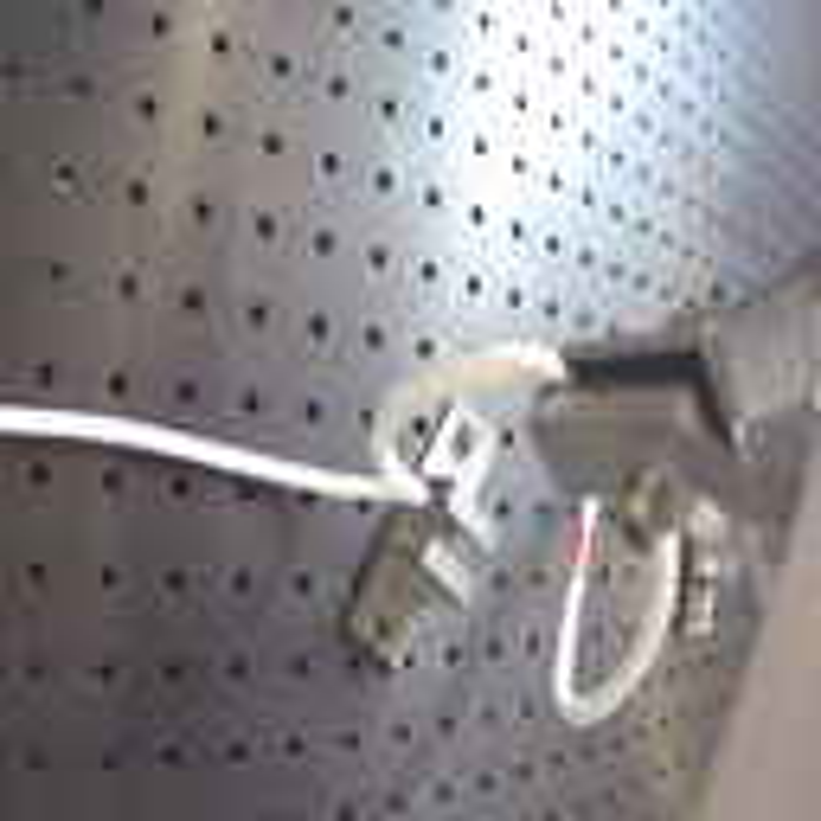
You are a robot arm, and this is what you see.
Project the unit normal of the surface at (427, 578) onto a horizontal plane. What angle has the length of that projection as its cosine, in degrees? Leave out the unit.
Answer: 5
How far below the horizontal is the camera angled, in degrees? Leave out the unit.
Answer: 56
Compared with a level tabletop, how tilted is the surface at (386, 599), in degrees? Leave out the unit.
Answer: 1
